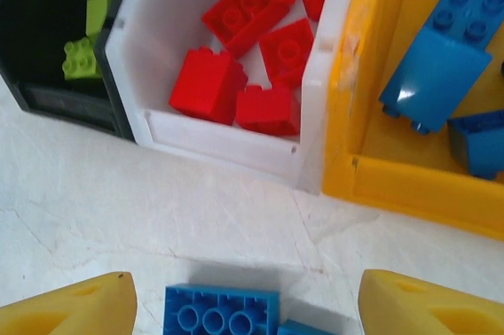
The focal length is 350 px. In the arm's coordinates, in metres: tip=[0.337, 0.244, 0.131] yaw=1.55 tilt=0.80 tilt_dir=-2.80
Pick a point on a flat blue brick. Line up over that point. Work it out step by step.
Flat blue brick: at (220, 316)
Going straight down, the gripper lands at: (316, 271)
Offset right in the picture: about -0.053 m
Offset up in the picture: about -0.024 m
Picture right, in the arm's axes = (cos(yaw), sin(yaw)) = (cos(1.55), sin(1.55)) = (0.021, 1.000)
Picture up, in the arm's axes = (-sin(yaw), cos(yaw)) = (-1.000, 0.021)
Move = offset right * picture right + offset up * picture up = -0.053 * (0.021, 1.000) + (-0.024) * (-1.000, 0.021) = (0.023, -0.054) m
Goal = tip + move = (0.337, 0.244) + (0.023, -0.054) = (0.360, 0.190) m
Distance to move = sqrt(0.023^2 + (-0.054)^2) = 0.059 m
Lined up already (within 0.02 m)? 0.059 >= 0.02, so no
